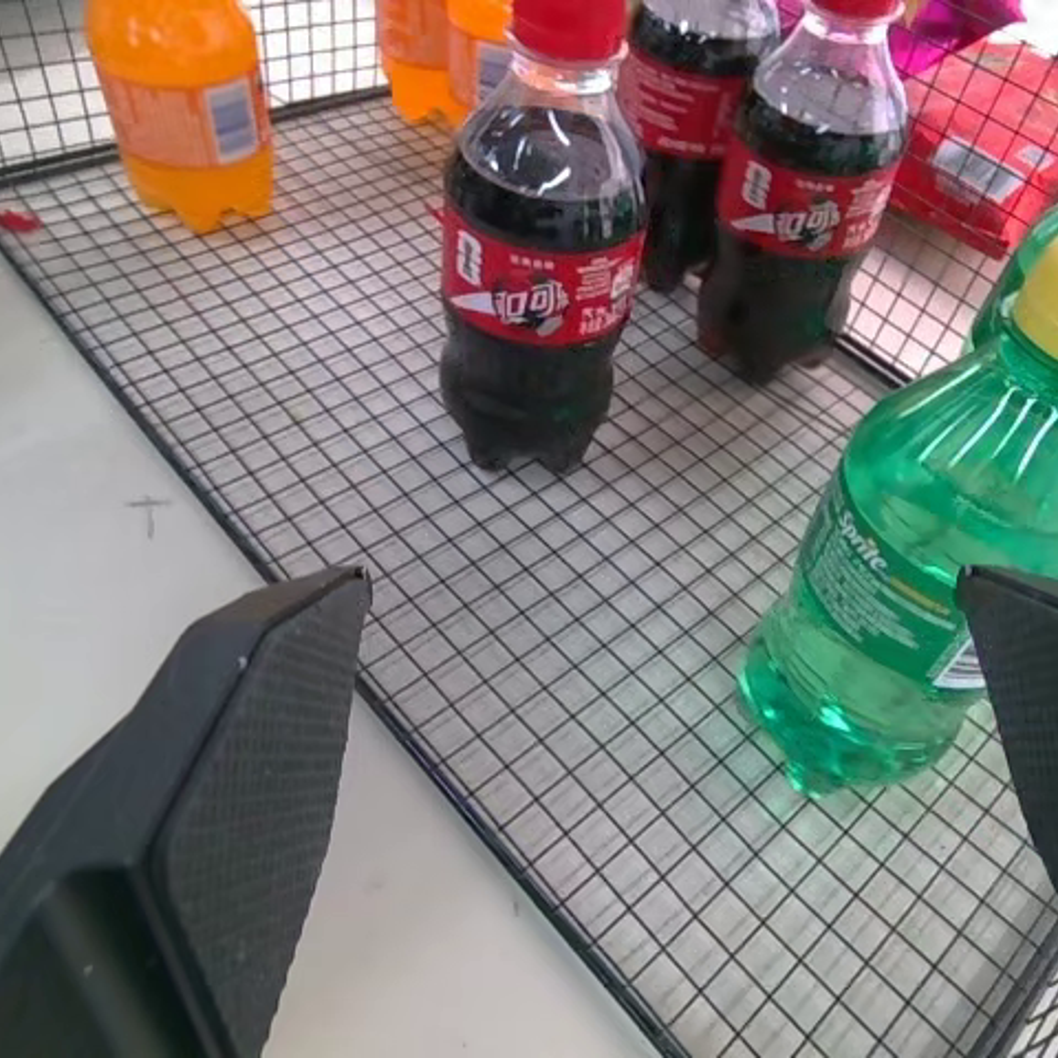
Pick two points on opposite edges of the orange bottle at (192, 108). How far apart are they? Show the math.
Real span ≈ 5.9 cm
Endpoints: (113, 122), (265, 97)
Span in the image = √((265 − 113)² + (122 − 97)²) = 154 px
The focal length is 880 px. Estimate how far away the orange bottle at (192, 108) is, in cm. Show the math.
Distance from the camera = focal length × real span ÷ span in the image = 880 × 5.9 ÷ 154 = 33.7 cm
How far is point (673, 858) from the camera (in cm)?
23.8
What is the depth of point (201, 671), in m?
0.070
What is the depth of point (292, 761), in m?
0.077
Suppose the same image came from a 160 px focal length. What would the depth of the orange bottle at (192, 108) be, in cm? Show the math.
Distance from the camera = focal length × real span ÷ span in the image = 160 × 5.9 ÷ 154 = 6.1 cm
